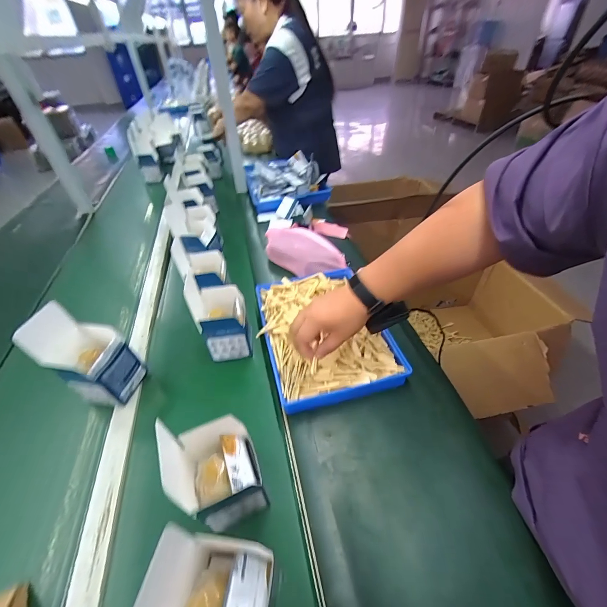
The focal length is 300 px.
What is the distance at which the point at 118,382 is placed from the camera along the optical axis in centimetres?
53.0

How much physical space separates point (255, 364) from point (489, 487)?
0.437 meters

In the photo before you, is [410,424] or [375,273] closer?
[375,273]

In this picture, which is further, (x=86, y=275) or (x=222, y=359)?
(x=86, y=275)

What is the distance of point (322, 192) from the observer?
1.083 meters

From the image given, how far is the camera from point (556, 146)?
10.64 inches

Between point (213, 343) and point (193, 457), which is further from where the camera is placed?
point (213, 343)

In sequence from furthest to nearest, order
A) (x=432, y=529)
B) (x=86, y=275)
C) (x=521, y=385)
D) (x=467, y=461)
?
(x=86, y=275)
(x=521, y=385)
(x=467, y=461)
(x=432, y=529)

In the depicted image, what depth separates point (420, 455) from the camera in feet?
1.468

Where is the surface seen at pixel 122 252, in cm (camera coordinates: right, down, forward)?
(-70.1, -19.6, 115.8)

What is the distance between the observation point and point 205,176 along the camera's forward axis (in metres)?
1.073

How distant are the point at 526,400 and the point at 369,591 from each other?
63.5 centimetres

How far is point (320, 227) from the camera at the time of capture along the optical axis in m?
0.920

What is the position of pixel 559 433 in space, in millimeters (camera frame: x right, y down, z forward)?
(323, 163, 377)

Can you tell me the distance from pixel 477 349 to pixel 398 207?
609 millimetres

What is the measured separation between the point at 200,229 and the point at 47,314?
433mm

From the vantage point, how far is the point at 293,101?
52.96 inches

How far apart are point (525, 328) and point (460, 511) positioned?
1.000 m

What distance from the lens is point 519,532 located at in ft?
1.222

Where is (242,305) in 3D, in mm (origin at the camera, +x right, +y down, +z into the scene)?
(-123, 4, 595)

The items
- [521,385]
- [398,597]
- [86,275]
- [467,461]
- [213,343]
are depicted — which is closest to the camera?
[398,597]

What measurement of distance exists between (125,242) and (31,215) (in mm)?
358

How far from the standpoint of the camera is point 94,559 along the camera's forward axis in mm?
380
